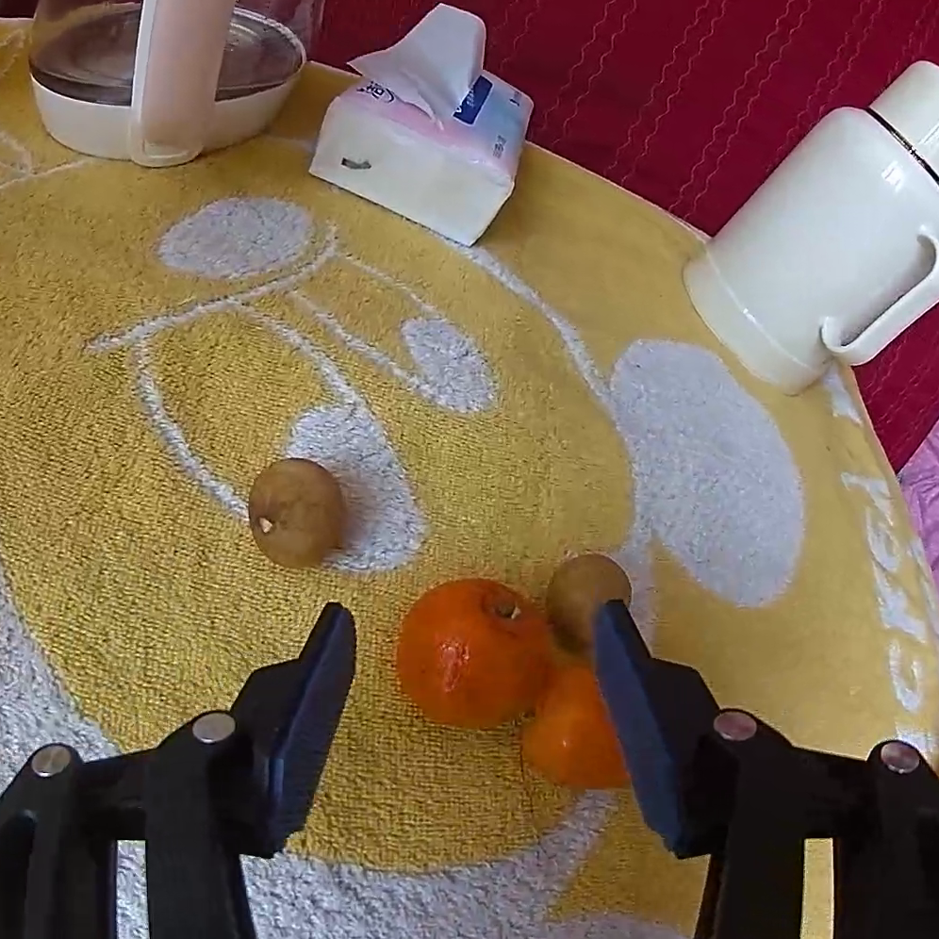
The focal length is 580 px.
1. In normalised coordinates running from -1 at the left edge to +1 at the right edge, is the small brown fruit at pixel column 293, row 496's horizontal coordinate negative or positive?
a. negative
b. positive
a. negative
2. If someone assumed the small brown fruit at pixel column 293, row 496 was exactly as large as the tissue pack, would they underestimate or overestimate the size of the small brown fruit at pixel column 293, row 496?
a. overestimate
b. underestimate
a. overestimate
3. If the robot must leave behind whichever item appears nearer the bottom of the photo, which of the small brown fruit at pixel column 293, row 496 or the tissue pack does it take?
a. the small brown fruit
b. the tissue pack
b. the tissue pack
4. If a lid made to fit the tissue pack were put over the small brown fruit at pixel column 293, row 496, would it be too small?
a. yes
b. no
b. no
